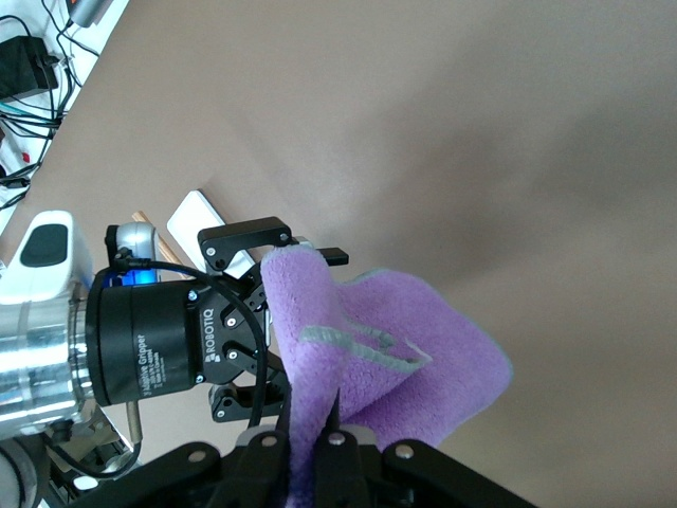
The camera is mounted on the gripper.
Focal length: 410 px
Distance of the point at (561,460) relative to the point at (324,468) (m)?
Roughly 0.541 m.
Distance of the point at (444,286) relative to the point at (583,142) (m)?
Roughly 0.214 m.
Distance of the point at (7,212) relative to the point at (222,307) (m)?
Roughly 0.971 m.
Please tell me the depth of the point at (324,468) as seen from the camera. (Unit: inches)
The depth is 3.9 in.
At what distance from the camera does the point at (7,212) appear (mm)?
It's roughly 926 mm from the lens.
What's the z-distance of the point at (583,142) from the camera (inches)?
Close to 15.4 in.
